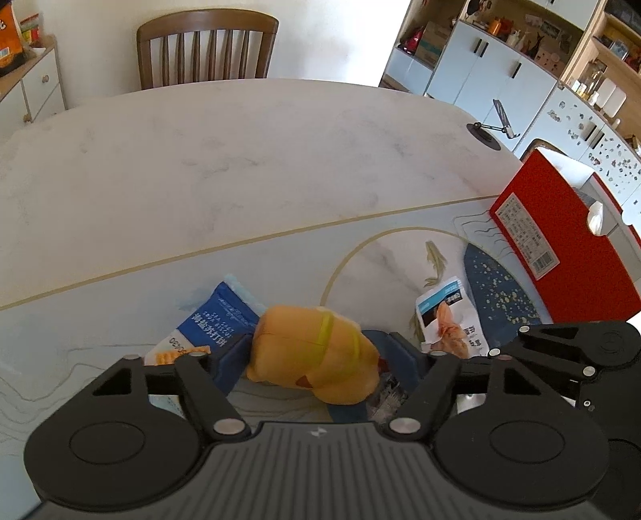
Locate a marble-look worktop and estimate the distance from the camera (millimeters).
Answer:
(240, 160), 270 millimeters

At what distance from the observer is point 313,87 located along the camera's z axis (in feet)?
1.33

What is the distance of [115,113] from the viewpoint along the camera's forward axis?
279mm

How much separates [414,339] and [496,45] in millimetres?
2422

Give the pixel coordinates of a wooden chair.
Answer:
(208, 20)

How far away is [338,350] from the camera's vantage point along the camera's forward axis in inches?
5.23

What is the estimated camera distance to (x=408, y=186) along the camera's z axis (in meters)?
0.31

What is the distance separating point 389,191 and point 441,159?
14.3cm

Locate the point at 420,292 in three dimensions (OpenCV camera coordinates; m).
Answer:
(0.082, 0.020, 0.233)

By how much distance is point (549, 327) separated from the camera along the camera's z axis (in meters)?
0.14

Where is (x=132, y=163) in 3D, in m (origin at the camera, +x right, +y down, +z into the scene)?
(-0.183, -0.102, 0.239)

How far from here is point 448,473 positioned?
44 millimetres

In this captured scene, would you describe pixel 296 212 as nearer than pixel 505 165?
Yes

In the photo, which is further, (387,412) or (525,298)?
(525,298)

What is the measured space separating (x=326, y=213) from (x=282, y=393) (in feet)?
0.50

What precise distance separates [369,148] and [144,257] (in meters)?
0.27

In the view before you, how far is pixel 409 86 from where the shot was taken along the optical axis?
237.6 cm

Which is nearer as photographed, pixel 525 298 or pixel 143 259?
pixel 143 259

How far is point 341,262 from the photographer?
0.759 feet
